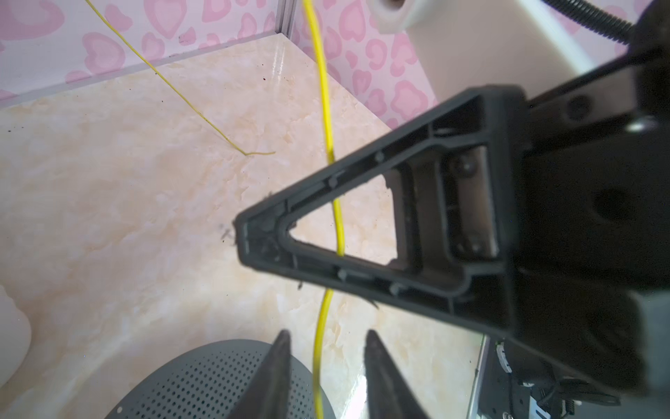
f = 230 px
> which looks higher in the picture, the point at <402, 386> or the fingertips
the fingertips
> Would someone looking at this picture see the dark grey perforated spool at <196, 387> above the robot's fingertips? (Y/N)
N
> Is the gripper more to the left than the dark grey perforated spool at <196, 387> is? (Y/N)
N
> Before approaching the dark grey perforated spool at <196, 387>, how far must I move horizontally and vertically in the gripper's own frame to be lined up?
left 10.4 cm, down 11.9 cm
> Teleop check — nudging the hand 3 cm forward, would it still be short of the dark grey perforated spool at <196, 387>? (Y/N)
Y
